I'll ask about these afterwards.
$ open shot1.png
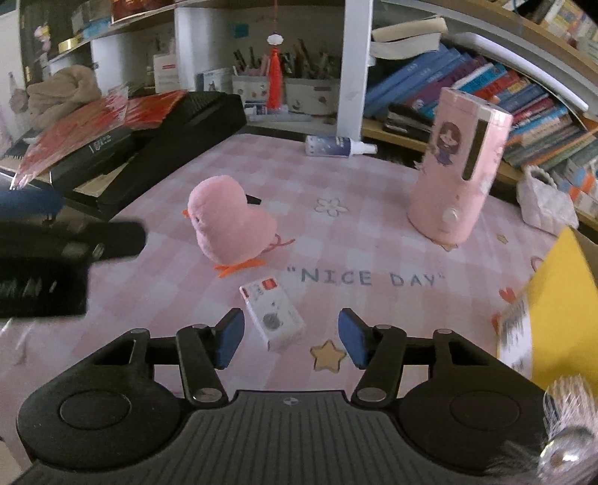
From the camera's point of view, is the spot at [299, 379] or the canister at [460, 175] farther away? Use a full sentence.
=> Of the pair the canister at [460, 175] and the spot at [299, 379], the one farther out is the canister at [460, 175].
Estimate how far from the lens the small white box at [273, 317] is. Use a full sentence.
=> The small white box at [273, 317] sits 7.7 in from the camera.
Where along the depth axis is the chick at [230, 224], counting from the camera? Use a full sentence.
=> Measured from the camera, the chick at [230, 224] is 8.1 in away.
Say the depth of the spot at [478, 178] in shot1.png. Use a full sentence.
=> The camera sees the spot at [478, 178] in shot1.png at a depth of 8.7 in.
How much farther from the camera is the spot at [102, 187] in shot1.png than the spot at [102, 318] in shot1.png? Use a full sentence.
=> Relative to the spot at [102, 318] in shot1.png, the spot at [102, 187] in shot1.png is further back by 5.5 in.
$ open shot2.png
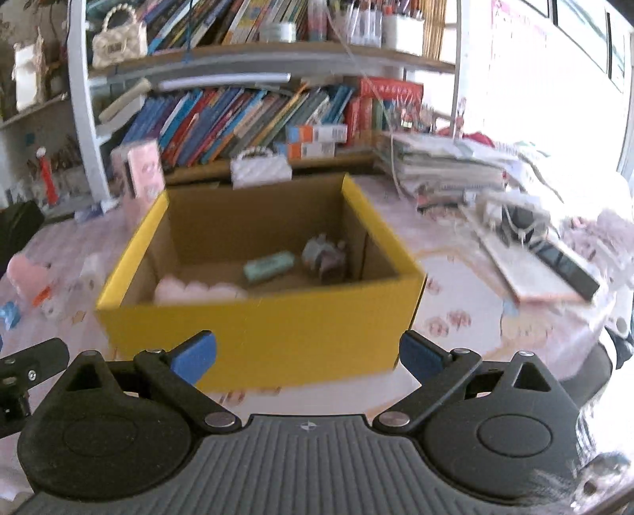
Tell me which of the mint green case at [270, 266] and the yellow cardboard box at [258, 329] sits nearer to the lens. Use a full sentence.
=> Of the mint green case at [270, 266] and the yellow cardboard box at [258, 329], the camera is closer to the yellow cardboard box.
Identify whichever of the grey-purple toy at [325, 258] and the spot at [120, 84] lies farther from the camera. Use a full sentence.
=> Between the spot at [120, 84] and the grey-purple toy at [325, 258], the one that lies farther from the camera is the spot at [120, 84].
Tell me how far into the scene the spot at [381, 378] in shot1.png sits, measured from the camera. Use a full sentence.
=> As far as I can tell, the spot at [381, 378] in shot1.png is 2.4 in from the camera.
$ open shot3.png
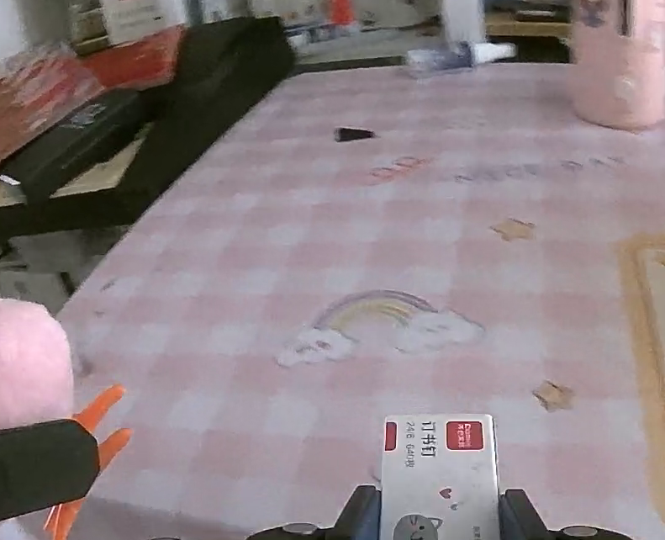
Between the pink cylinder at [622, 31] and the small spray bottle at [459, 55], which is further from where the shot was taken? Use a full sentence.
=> Of the small spray bottle at [459, 55] and the pink cylinder at [622, 31], the camera is farther from the small spray bottle.
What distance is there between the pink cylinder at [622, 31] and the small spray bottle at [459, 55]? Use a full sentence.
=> From the pink cylinder at [622, 31] to the small spray bottle at [459, 55] it is 9.0 in.
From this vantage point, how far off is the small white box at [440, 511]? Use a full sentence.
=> In camera coordinates, the small white box at [440, 511] has a depth of 4.9 in.
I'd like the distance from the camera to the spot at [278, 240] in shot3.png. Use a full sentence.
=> The spot at [278, 240] in shot3.png is at a depth of 16.6 in.
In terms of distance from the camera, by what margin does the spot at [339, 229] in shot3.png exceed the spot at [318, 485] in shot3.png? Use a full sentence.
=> Depth-wise, the spot at [339, 229] in shot3.png exceeds the spot at [318, 485] in shot3.png by 6.6 in.
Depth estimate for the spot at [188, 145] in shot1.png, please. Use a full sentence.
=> In camera coordinates, the spot at [188, 145] in shot1.png has a depth of 16.0 in.
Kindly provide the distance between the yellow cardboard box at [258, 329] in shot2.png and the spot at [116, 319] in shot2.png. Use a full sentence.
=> The actual distance between the yellow cardboard box at [258, 329] in shot2.png and the spot at [116, 319] in shot2.png is close to 4.0 in.
